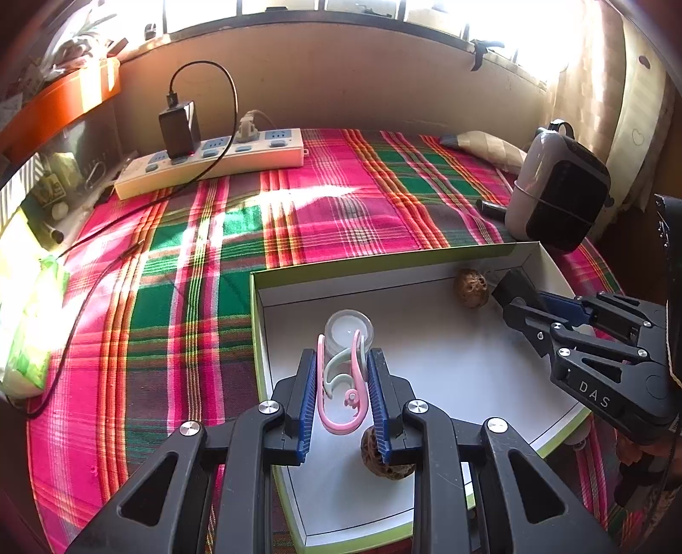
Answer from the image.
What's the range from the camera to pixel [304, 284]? Approximately 158 mm.
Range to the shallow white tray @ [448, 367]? Approximately 153 mm.
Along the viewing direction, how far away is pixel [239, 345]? Approximately 151 mm.
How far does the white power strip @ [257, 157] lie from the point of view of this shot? Approximately 260 mm.
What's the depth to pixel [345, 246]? Approximately 208 mm.
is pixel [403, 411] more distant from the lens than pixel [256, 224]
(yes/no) No.
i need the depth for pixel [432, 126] Approximately 442 mm.
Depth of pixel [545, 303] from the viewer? Approximately 149 mm.
